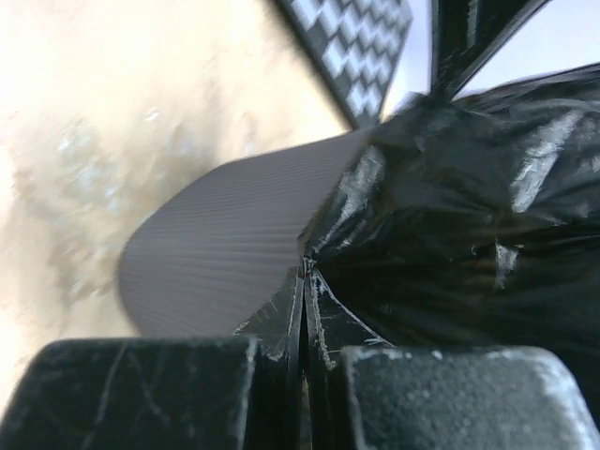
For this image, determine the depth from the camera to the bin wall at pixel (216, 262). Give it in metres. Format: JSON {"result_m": 0.212}
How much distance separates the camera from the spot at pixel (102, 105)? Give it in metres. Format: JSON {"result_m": 0.267}
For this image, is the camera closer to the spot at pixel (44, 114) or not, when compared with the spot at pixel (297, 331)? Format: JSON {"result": false}
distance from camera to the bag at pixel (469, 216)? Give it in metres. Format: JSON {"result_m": 0.146}
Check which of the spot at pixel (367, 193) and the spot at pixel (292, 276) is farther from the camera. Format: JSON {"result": "spot at pixel (367, 193)"}
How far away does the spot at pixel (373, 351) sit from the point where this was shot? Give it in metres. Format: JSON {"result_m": 0.033}
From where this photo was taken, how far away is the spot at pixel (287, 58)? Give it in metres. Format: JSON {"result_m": 0.431}
